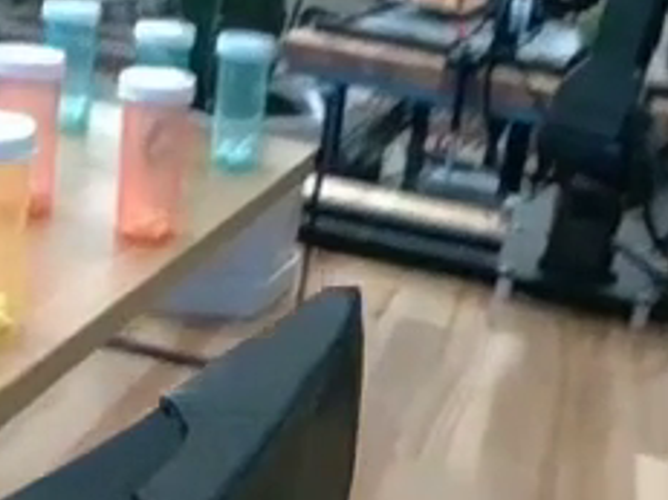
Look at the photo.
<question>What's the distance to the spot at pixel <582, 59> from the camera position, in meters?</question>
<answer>I'd say 0.710 meters.</answer>
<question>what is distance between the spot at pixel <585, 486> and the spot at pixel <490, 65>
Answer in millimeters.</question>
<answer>That's roughly 1309 millimeters.</answer>
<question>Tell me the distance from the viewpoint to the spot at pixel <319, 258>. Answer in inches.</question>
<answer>Estimated at 29.6 inches.</answer>
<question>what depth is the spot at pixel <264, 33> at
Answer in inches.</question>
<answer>Roughly 23.3 inches.</answer>
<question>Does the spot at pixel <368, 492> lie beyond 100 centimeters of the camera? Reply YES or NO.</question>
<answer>NO</answer>
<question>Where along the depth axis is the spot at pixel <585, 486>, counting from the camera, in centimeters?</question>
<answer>Depth: 49.5 centimeters.</answer>
